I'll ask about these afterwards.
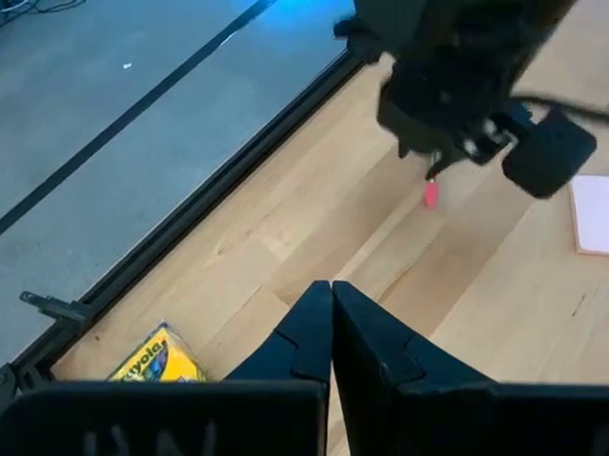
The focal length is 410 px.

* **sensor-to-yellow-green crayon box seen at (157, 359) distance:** 13.0 inches
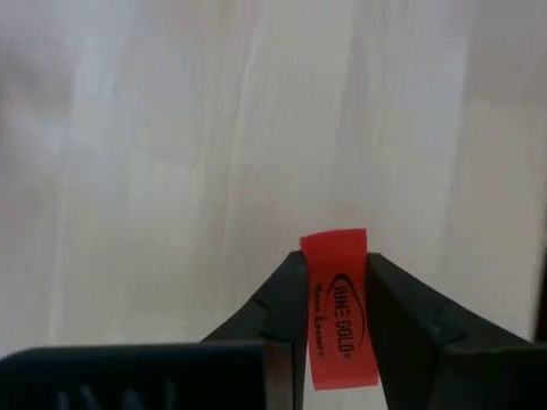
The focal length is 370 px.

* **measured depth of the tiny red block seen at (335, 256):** 4.0 inches
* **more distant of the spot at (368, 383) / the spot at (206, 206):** the spot at (206, 206)
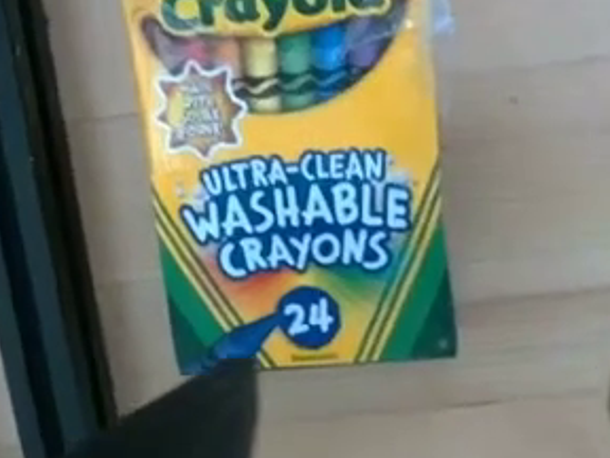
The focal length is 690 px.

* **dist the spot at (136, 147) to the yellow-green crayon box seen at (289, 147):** 2.3 inches
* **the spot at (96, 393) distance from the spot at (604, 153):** 6.3 inches
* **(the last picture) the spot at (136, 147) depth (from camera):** 8.0 inches
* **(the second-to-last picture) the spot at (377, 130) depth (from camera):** 5.6 inches
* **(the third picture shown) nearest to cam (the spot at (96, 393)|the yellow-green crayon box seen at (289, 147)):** the yellow-green crayon box seen at (289, 147)
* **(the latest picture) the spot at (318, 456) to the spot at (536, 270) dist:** 3.4 inches
